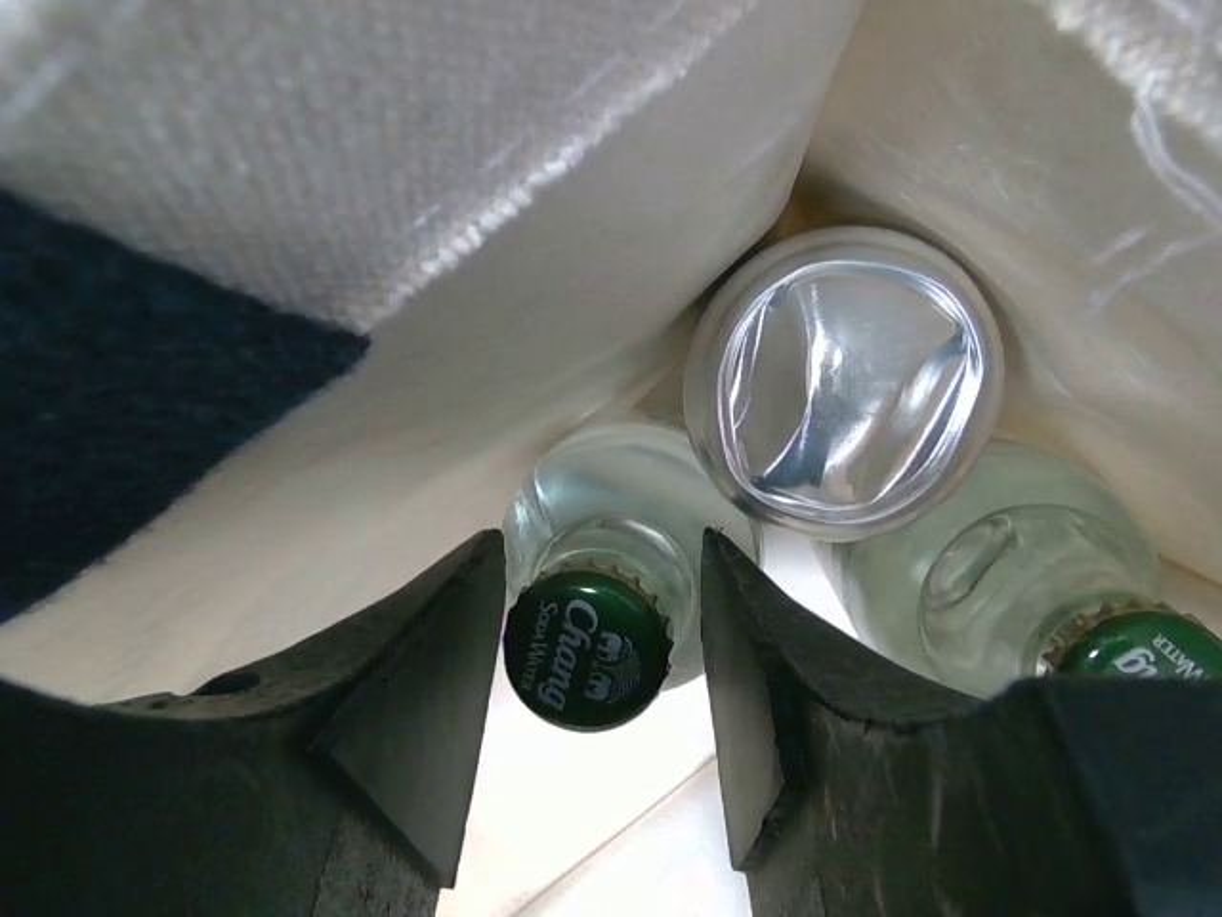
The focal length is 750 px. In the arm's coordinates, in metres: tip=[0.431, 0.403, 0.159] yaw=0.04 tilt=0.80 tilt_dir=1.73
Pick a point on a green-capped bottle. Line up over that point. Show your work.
Green-capped bottle: at (585, 654)
Spot straight below the gripper: (599, 548)
Error right in the picture: about 0.004 m
Error up in the picture: about -0.010 m
Picture right, in the arm's axes = (cos(yaw), sin(yaw)) = (cos(0.04), sin(0.04)) = (0.999, 0.040)
Picture up, in the arm's axes = (-sin(yaw), cos(yaw)) = (-0.040, 0.999)
Move = error right * picture right + error up * picture up = 0.004 * (0.999, 0.040) + (-0.010) * (-0.040, 0.999) = (0.004, -0.010) m
Goal = tip + move = (0.431, 0.403) + (0.004, -0.010) = (0.435, 0.393) m
Length of the move = sqrt(0.004^2 + (-0.010)^2) = 0.011 m
Lined up before moving (within 0.02 m)? 0.011 < 0.02, so yes
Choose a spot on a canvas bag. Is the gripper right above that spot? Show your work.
Canvas bag: at (382, 172)
Spot straight below the gripper: (599, 548)
Error right in the picture: about 0.009 m (measured parallel to the ground, though from here the point appears left of the landing spot)
Error up in the picture: about 0.042 m
Picture right, in the arm's axes = (cos(yaw), sin(yaw)) = (cos(0.04), sin(0.04)) = (0.999, 0.040)
Picture up, in the arm's axes = (-sin(yaw), cos(yaw)) = (-0.040, 0.999)
Move = error right * picture right + error up * picture up = 0.009 * (0.999, 0.040) + 0.042 * (-0.040, 0.999) = (0.007, 0.042) m
Goal = tip + move = (0.431, 0.403) + (0.007, 0.042) = (0.438, 0.445) m
Length of the move = sqrt(0.007^2 + 0.042^2) = 0.043 m
Lined up (within 0.02 m)? 0.043 >= 0.02, so no
